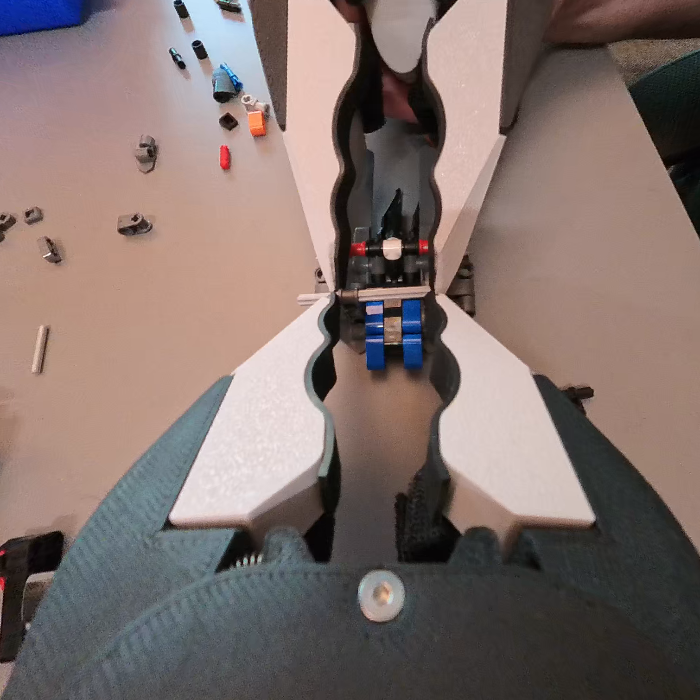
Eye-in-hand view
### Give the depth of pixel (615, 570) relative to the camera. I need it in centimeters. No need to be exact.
5 cm

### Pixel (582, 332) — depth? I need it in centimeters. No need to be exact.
17 cm

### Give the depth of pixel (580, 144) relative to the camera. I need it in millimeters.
198 mm

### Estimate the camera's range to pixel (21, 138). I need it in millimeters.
246 mm

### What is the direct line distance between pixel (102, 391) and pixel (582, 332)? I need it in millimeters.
226 mm

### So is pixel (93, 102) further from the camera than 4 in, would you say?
yes

